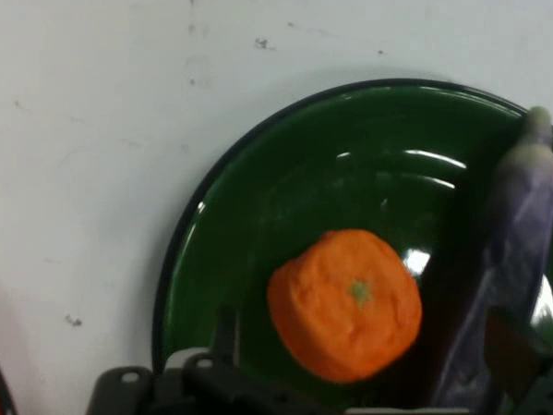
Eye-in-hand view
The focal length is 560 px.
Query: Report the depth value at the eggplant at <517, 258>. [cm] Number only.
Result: 23.0
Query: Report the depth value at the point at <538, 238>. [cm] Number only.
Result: 23.2
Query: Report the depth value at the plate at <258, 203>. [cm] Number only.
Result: 25.6
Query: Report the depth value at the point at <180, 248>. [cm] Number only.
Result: 23.4
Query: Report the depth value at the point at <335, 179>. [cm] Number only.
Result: 26.8
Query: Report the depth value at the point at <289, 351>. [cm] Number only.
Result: 25.0
